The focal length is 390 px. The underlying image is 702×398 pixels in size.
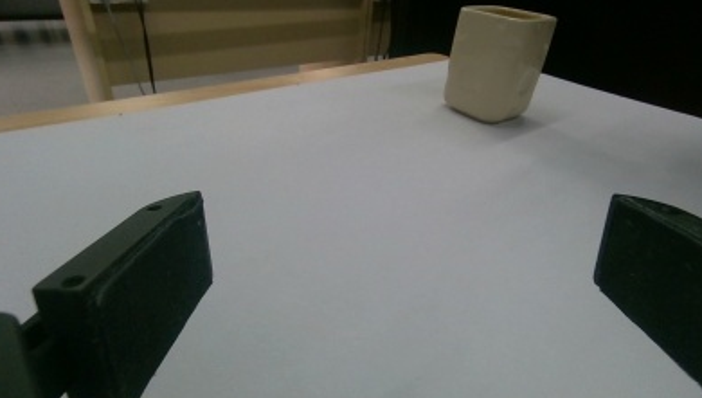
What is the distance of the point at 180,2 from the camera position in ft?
4.645

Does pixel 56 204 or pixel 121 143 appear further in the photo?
pixel 121 143

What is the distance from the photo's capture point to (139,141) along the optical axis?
0.333 m

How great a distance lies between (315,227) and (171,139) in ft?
0.559

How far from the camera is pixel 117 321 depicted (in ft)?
0.204

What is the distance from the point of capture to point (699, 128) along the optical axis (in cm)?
46.3

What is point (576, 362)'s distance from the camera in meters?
0.186

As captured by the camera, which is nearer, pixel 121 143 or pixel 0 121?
pixel 121 143

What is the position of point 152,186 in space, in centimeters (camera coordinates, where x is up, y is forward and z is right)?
(0.9, 28.0, -14.1)

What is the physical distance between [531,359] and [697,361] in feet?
0.423

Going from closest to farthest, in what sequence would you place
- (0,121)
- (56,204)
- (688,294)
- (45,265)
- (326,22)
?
(688,294) < (45,265) < (56,204) < (0,121) < (326,22)

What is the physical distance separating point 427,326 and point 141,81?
158.1cm

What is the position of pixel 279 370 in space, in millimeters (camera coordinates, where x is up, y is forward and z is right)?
(-76, 173, -31)

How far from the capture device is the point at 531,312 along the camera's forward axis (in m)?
0.210

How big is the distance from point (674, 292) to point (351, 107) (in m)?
0.393

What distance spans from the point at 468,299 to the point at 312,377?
0.315 ft

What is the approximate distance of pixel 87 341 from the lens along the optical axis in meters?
0.058

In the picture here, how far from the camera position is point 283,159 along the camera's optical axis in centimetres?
32.9

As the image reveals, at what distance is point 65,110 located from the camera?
420 millimetres

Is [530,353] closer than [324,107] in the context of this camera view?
Yes

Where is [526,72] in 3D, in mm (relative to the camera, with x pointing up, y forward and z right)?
(132, 402, 184)

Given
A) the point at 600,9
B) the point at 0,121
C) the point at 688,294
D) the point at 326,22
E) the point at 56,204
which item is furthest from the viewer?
the point at 326,22

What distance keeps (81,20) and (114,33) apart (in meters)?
0.098
